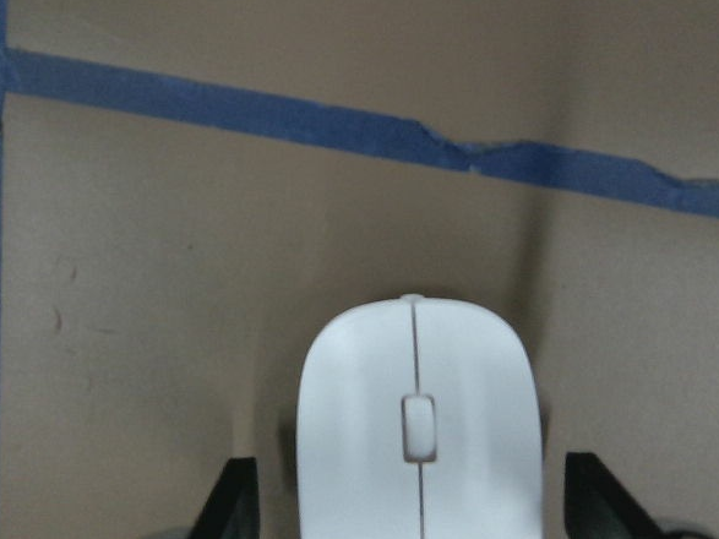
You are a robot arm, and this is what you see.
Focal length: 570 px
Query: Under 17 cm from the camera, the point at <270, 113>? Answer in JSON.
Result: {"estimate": true}
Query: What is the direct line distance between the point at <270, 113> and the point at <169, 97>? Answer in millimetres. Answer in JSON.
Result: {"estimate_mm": 23}
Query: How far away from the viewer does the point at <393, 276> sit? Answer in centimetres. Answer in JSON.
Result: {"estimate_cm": 13.9}
